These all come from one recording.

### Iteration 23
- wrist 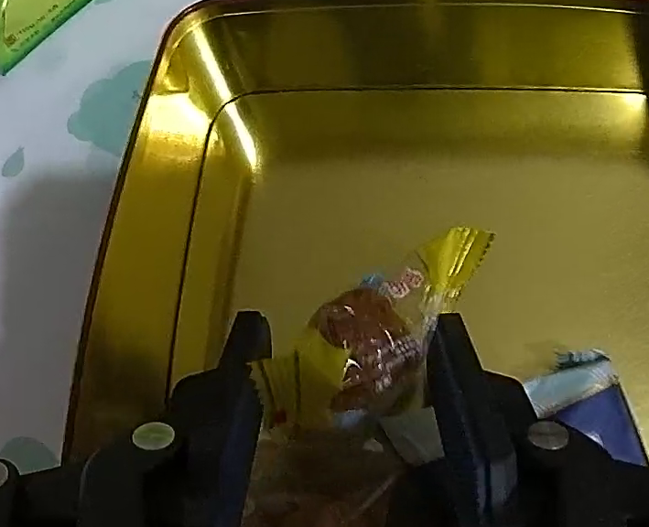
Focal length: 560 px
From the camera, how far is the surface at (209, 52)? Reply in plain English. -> Approximately 151 mm.
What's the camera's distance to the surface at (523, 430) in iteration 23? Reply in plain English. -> Its depth is about 83 mm.
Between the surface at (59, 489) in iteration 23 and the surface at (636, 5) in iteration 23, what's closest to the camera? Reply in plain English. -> That would be the surface at (59, 489) in iteration 23.

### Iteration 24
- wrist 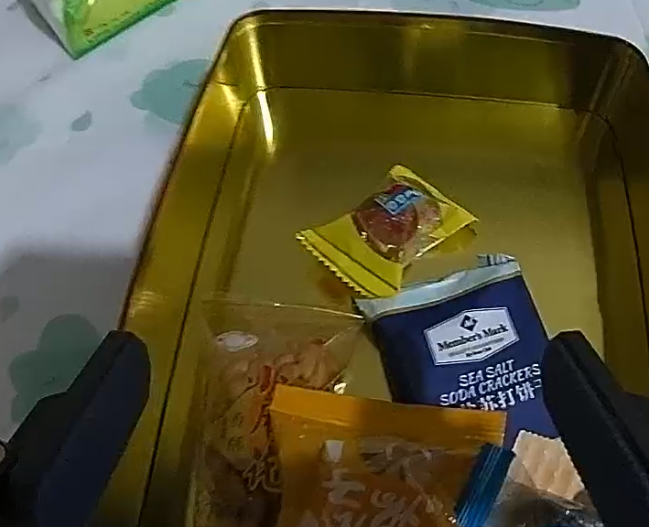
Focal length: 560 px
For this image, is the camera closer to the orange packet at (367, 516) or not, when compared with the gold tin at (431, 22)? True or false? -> true
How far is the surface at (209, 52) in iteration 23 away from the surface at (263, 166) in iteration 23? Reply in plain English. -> Looks like 41 mm.
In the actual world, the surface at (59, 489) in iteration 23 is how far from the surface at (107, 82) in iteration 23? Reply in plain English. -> My estimate is 168 mm.
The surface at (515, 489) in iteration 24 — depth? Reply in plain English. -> 151 mm from the camera.
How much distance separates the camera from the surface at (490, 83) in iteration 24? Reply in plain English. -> 232 mm or so.
